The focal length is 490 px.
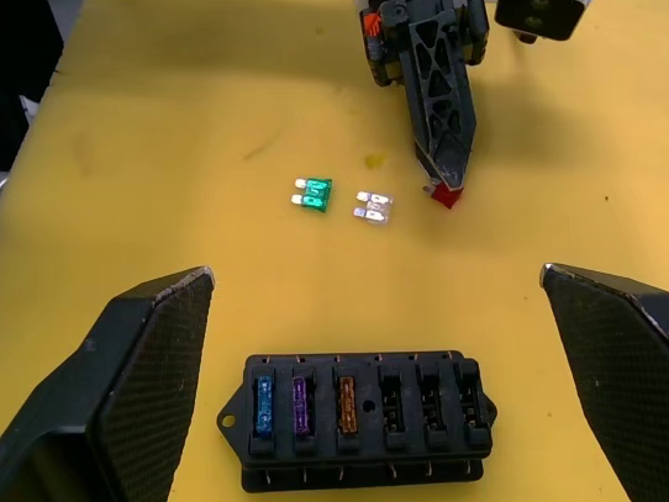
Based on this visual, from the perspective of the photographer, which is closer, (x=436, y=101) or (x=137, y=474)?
(x=137, y=474)

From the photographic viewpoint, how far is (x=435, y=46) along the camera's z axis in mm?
226

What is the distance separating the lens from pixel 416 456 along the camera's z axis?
17.3cm

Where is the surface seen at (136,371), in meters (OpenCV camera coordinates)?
(-0.027, 0.016, 0.066)

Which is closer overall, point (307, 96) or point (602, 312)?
point (602, 312)

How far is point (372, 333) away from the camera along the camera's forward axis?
21.7 centimetres

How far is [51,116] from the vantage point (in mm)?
247

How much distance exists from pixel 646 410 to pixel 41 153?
10.37 inches

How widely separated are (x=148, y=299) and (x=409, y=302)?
162 millimetres

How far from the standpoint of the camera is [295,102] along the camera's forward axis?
0.886ft

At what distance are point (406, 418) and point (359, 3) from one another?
0.663ft

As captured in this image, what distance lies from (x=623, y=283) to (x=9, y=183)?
0.836 feet

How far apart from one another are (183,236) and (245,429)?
0.096 m

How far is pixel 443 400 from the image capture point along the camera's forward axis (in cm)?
18.0

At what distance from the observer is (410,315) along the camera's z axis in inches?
8.73

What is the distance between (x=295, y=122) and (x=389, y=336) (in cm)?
12.7

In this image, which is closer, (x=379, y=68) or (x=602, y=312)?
(x=602, y=312)

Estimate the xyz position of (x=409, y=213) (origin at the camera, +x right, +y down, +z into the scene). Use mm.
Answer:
(38, -19, 246)

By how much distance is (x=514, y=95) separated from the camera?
29.3cm

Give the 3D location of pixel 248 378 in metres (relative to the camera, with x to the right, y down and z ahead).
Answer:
(-0.032, 0.047, 0.180)

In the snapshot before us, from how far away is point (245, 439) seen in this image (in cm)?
17.1

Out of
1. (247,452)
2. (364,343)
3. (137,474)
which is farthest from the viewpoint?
(364,343)

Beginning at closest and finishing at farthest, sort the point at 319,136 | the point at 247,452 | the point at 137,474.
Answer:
the point at 137,474, the point at 247,452, the point at 319,136
